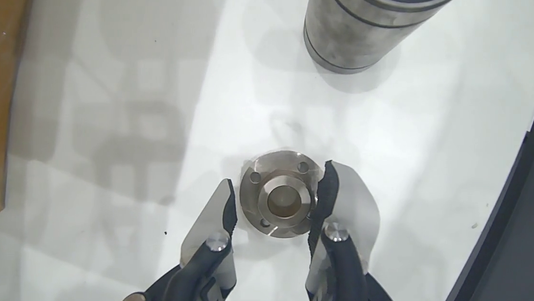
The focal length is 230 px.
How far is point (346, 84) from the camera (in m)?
0.136
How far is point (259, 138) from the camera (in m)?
0.144
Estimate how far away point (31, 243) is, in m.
0.168
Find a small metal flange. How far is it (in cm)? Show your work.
Location: (278, 186)
Edge pixels: (269, 235), (287, 150)
Size in pixels = √((287 - 269)² + (235 - 150)²) = 87 px
True size ≈ 5.0 cm
Distance from the camera = focal length · true size / size in pixels = 230 · 5.0 / 87 = 13.2 cm
